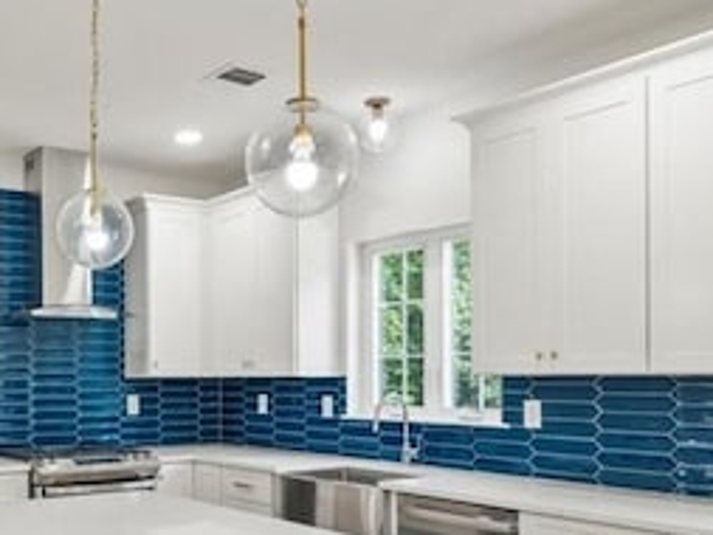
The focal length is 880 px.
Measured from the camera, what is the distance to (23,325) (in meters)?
4.84

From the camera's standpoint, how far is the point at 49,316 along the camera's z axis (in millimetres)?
4774

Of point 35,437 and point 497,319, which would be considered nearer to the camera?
point 497,319

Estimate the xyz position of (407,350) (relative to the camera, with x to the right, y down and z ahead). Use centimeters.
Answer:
(23, 44, 469)

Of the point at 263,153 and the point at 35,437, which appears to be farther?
the point at 35,437

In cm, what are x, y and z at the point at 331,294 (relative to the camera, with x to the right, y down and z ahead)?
(-16, 15, 491)

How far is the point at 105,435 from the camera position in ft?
16.9

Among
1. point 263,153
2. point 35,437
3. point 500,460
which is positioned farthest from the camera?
point 35,437

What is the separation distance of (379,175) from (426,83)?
2.21 feet

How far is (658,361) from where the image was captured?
3.26 meters

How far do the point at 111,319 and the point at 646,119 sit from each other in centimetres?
313

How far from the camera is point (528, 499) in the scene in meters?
3.31

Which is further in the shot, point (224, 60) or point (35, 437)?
point (35, 437)

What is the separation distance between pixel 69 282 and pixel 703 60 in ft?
10.2

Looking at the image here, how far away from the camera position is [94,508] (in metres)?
2.75

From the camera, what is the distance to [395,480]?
408 centimetres

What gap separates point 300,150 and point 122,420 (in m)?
3.70

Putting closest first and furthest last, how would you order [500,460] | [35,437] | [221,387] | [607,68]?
[607,68]
[500,460]
[35,437]
[221,387]

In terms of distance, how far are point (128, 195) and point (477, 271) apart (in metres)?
2.51

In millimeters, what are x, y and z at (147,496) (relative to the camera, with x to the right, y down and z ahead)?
(-752, 833, 3071)

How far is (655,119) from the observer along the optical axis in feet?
11.0

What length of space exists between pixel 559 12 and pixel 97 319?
9.82 feet

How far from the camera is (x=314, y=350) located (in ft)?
15.9
